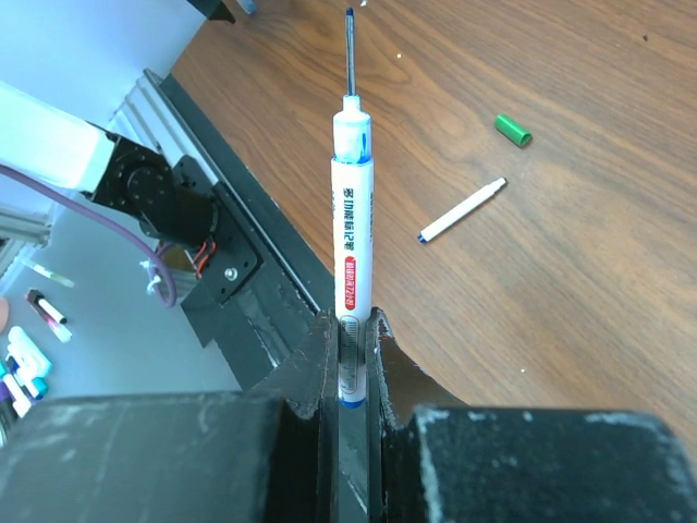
Weighing pixel x=332, y=69 against pixel x=148, y=110 for camera distance, the nearer is pixel x=332, y=69.
From where the picture was taken, pixel x=357, y=124 is about 105 mm away.
From the viewpoint of this photo, pixel x=515, y=439 is 32 mm away.
The photo places pixel x=480, y=155 at a depth of 359 mm.
Relative to pixel x=577, y=74, pixel x=288, y=107 is further back by 143 mm.
